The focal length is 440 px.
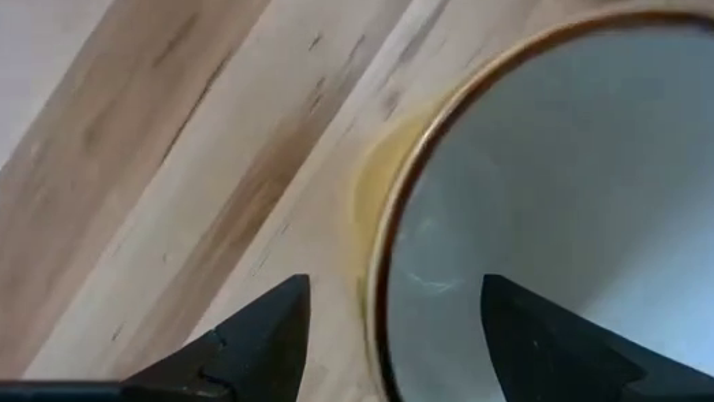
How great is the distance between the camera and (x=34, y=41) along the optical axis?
0.16m

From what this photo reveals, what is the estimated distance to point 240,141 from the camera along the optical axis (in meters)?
0.17

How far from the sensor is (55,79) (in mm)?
159

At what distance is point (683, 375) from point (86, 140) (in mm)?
183

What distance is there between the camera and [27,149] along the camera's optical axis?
6.27 inches

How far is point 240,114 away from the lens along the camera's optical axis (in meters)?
0.17

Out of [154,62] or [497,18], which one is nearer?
[154,62]

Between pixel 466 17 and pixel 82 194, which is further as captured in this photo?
pixel 466 17

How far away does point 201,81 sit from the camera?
16.8cm

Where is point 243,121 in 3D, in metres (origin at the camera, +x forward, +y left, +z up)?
(0.172, 0.044, 0.031)

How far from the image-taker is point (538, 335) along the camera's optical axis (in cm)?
7.9

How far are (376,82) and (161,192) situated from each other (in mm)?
94

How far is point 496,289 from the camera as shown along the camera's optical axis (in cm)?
9.7

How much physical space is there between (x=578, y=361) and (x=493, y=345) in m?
0.03

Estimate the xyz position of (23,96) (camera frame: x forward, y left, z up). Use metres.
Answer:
(0.158, 0.118, 0.037)

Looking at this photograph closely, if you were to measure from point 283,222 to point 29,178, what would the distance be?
9.2cm

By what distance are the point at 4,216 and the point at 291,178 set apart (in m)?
0.10

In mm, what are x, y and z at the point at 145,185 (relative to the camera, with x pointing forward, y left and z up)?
(167, 80, 6)

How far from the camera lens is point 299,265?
18.1cm
